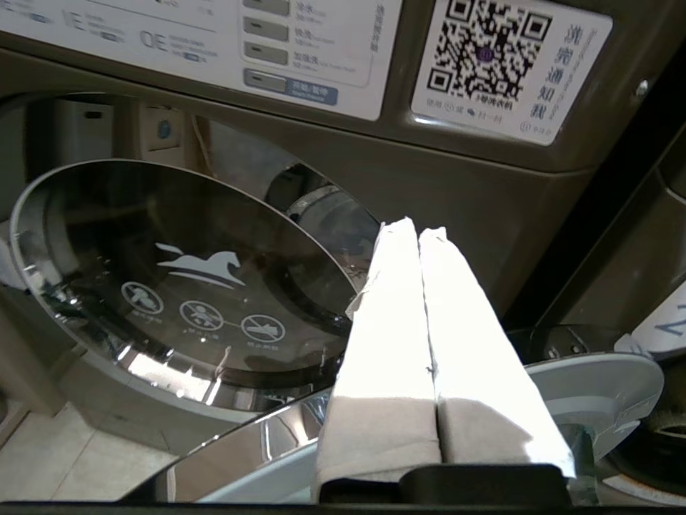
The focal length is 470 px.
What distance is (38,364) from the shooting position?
84.5 centimetres

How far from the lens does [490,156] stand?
0.328m

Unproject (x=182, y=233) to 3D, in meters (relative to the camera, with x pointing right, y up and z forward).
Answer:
(-0.169, 0.025, 0.501)

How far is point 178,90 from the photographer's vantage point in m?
0.339

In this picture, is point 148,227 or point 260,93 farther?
point 148,227

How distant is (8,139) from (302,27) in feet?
1.055

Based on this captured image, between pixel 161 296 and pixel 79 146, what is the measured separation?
0.222 meters

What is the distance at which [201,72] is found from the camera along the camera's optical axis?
32.1 cm

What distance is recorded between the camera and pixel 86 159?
0.440m

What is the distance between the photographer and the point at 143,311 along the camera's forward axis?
2.069 feet

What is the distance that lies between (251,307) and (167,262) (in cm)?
10.8

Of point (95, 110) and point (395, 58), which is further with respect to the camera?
point (95, 110)

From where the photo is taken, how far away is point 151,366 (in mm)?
701

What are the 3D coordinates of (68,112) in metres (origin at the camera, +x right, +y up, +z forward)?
(-0.227, 0.120, 0.399)

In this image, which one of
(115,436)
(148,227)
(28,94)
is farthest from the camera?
(115,436)

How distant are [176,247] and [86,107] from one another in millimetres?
172

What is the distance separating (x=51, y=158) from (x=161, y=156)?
0.117m

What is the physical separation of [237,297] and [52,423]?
2.594 ft

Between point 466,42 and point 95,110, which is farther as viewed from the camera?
point 95,110

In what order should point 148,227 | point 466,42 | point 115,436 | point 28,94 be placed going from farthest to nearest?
point 115,436
point 148,227
point 28,94
point 466,42

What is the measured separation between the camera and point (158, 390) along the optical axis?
723 mm

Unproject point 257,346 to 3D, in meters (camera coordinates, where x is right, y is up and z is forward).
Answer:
(-0.113, -0.118, 0.620)

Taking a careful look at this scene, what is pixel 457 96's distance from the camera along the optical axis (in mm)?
300
